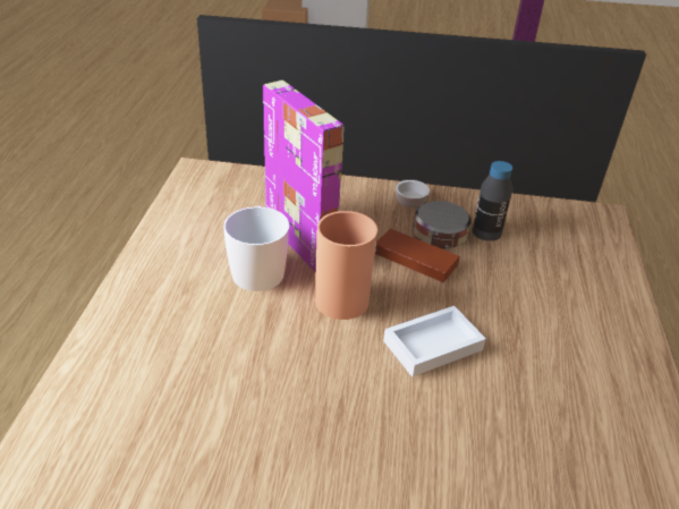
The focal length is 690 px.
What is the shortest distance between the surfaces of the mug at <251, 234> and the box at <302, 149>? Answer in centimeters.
3
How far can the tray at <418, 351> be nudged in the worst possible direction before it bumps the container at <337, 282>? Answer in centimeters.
5
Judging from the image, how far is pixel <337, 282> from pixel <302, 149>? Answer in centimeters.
18
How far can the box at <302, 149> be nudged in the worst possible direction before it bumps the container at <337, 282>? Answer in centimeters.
3
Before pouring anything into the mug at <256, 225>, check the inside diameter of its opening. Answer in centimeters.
8
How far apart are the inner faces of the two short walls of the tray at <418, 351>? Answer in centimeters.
9
